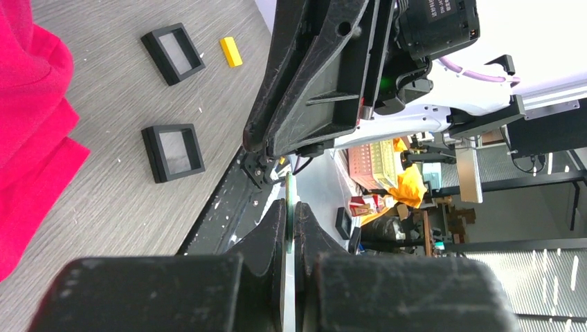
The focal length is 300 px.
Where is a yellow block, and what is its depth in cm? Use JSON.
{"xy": [227, 41], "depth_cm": 53.3}
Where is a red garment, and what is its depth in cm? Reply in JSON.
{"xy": [43, 157], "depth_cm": 25.5}
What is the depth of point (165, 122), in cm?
39.8
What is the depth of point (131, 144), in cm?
35.0
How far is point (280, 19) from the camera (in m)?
0.180
